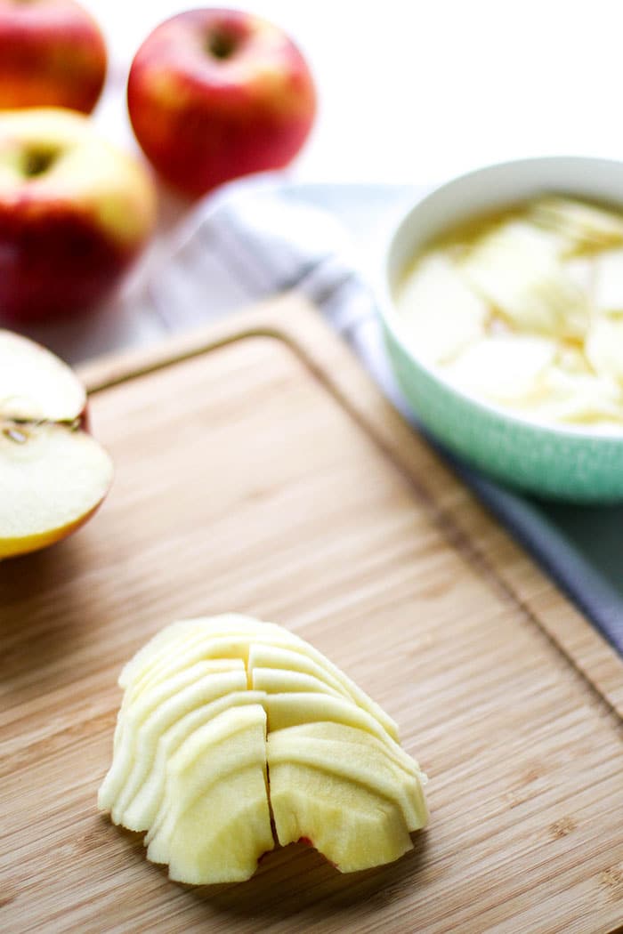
Question: how far away is the whole red apple seen at (220,97) from the camera in this shot
A: 56.9 centimetres B: 94.8 centimetres C: 158.0 centimetres D: 34.1 centimetres
Answer: A: 56.9 centimetres

Question: Depth of the fanned apple slices seen at (255,754) from the viewer?
A: 81.8 centimetres B: 40.5 centimetres
Answer: B: 40.5 centimetres

Question: Estimate the distance between the camera and pixel (481,265).
A: 35.4 centimetres B: 74.5 centimetres C: 51.3 centimetres
Answer: C: 51.3 centimetres

Question: If I drew a straight line from the fanned apple slices seen at (255,754) to the whole red apple seen at (220,97), how long would it be?
A: 104.6 centimetres B: 207.9 centimetres C: 26.5 centimetres D: 52.7 centimetres
Answer: C: 26.5 centimetres

Question: How far does pixel (431,349) lie from the point of view of this shot?
A: 362.1 centimetres B: 95.8 centimetres C: 186.3 centimetres D: 49.3 centimetres
Answer: D: 49.3 centimetres

Question: Could you estimate how far pixel (164,431) is from the camera?
A: 103.7 centimetres B: 209.2 centimetres C: 421.8 centimetres D: 51.4 centimetres
Answer: D: 51.4 centimetres

Question: Between pixel (72,776) and pixel (431,349), what's the distance?
A: 4.1 centimetres B: 8.4 centimetres C: 17.1 centimetres
Answer: C: 17.1 centimetres

